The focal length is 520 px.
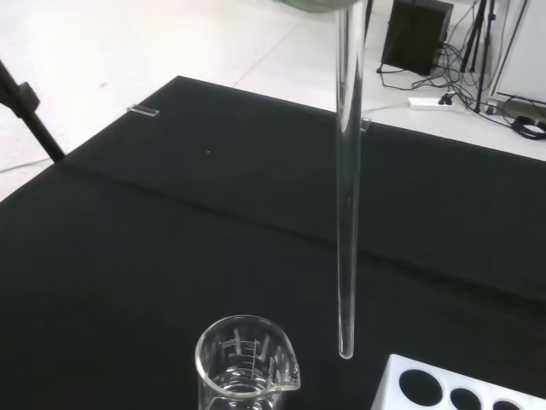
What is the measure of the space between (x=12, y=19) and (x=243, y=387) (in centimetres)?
347.7

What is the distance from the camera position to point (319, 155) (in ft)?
2.52

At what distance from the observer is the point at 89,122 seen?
2.31 meters

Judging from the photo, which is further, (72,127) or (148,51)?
(148,51)

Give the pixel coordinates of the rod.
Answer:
(347, 196)

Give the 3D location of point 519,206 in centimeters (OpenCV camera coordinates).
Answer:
(32.7, 0.1, 70.6)

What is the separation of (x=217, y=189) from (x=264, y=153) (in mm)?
117

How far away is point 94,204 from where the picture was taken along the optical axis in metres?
0.63

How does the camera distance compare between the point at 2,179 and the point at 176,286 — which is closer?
the point at 176,286

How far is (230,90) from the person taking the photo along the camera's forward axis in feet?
3.02

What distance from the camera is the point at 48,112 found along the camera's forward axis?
2.35 metres

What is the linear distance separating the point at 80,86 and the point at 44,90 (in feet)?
0.54

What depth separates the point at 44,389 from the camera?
42.9 cm

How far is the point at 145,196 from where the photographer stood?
65.0cm

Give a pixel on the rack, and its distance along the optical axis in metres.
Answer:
(461,389), 0.371 metres

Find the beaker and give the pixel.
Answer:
[247, 362]

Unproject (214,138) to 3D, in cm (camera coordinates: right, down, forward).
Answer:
(-9.1, -10.0, 77.9)

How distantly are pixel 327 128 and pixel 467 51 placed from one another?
245.9 cm

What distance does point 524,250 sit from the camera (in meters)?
0.63

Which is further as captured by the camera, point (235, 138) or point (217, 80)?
point (217, 80)
